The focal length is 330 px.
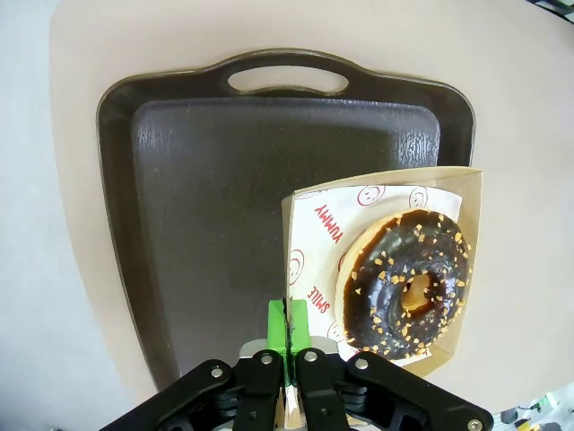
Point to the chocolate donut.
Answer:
[407,284]

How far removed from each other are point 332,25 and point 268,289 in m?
0.23

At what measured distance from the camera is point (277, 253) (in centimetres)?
27.3

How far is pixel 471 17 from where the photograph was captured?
20.6 cm

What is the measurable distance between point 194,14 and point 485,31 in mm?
244

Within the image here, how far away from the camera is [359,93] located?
224mm

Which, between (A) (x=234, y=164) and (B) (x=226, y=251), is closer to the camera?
(A) (x=234, y=164)

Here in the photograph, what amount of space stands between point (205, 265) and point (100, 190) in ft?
0.39

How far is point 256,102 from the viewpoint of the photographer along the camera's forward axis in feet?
0.76

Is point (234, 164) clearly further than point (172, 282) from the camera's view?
No

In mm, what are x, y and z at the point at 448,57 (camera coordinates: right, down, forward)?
(133, -132, 220)

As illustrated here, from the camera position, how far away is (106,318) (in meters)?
0.31

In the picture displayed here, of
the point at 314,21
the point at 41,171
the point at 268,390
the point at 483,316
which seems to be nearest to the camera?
the point at 268,390

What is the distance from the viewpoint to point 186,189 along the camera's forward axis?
0.830 ft

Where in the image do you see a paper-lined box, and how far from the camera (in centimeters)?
(448, 183), 16.4 centimeters

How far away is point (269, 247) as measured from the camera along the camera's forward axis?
0.27m

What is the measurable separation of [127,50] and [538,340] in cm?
58.7

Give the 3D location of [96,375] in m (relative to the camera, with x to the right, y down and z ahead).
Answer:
(-0.252, 0.207, 0.344)

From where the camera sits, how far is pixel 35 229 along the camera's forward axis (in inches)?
10.58
